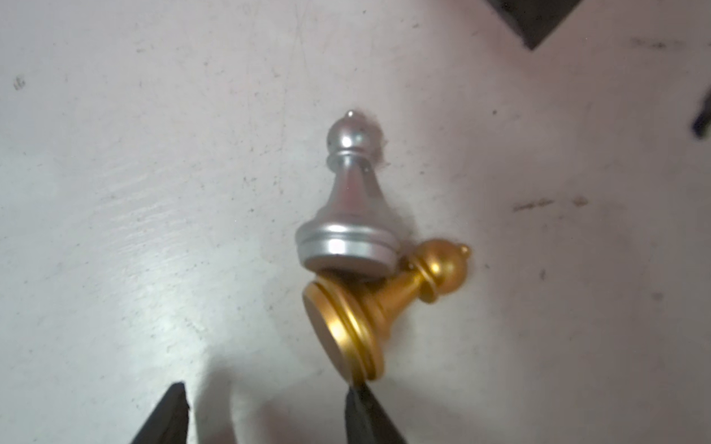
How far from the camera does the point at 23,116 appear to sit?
0.107m

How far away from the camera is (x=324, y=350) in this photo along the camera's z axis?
106 mm

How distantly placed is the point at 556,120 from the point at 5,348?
0.173 meters

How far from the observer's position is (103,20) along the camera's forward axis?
0.370 ft

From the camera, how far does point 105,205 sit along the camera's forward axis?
105 mm

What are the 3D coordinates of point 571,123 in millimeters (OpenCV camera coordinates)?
(57, -26, 119)

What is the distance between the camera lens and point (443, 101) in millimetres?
117

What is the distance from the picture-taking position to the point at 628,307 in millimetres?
113

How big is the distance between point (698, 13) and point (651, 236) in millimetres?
62

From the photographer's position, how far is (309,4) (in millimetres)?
118

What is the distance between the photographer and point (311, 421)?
104 mm

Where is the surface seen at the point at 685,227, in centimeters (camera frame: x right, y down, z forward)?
(8.0, 0.0, 11.7)

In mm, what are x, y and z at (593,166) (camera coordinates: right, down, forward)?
(61, -15, 118)

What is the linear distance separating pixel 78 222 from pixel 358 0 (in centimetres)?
11.1

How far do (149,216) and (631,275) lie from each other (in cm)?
13.0

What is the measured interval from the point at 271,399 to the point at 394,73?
9.4 centimetres

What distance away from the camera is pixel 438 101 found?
117mm

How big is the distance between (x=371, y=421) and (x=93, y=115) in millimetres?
116
